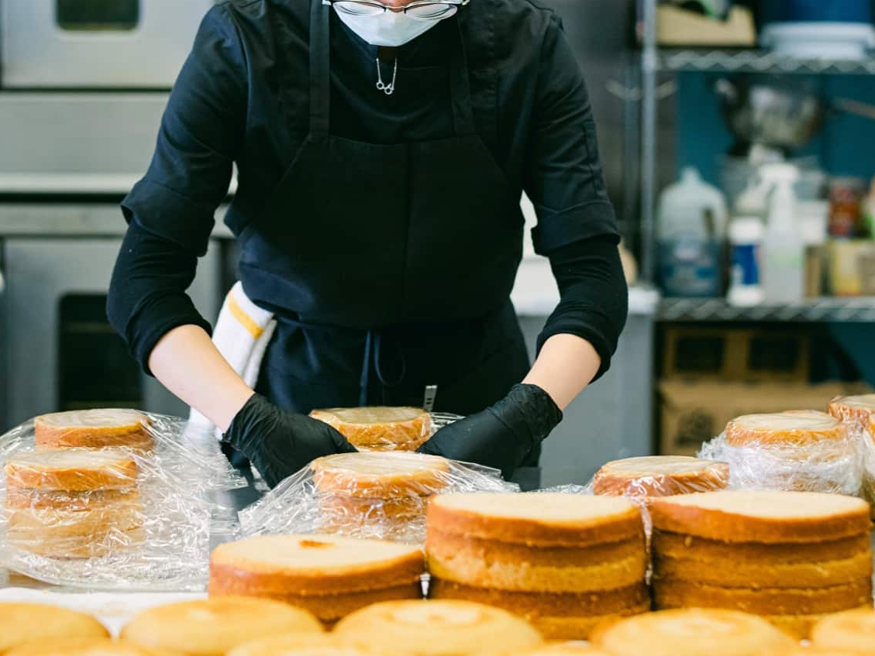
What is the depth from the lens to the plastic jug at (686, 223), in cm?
307.9
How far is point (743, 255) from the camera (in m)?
3.051
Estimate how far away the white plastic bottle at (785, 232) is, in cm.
306.4
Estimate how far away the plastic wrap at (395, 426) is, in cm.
143.8
